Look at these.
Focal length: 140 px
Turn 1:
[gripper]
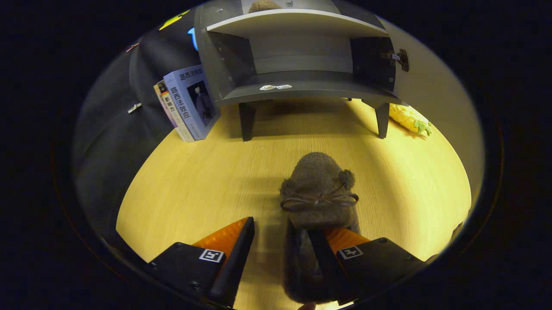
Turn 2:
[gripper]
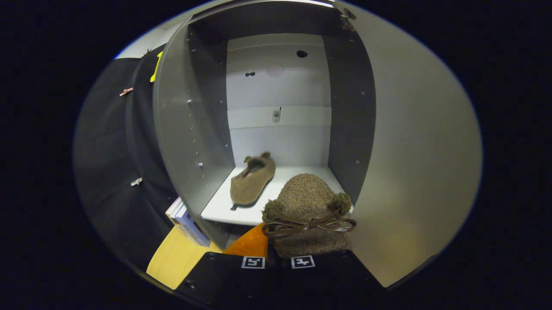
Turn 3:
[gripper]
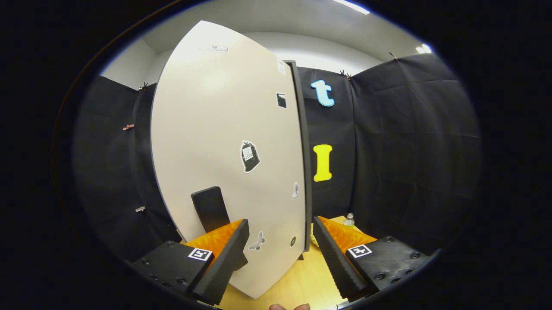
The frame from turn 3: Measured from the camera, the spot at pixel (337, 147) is 1.095 m away.
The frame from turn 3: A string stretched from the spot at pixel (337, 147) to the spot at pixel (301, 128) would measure 0.807 m.
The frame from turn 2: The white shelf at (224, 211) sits 0.285 m from the camera.
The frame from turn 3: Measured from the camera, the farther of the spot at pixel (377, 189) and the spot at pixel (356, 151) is the spot at pixel (356, 151).
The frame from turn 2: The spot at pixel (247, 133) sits 0.472 m from the camera.
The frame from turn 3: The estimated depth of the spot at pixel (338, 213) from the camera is 1.201 m.
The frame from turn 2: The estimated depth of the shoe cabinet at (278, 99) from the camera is 0.415 m.
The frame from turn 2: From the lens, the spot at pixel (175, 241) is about 0.452 m away.
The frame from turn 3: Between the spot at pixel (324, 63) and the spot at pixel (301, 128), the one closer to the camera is the spot at pixel (301, 128).
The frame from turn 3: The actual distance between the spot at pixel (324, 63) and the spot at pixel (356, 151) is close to 1.044 m.
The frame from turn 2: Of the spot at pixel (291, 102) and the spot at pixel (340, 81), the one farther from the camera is the spot at pixel (291, 102).
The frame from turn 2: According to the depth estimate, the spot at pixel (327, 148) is 0.477 m from the camera.
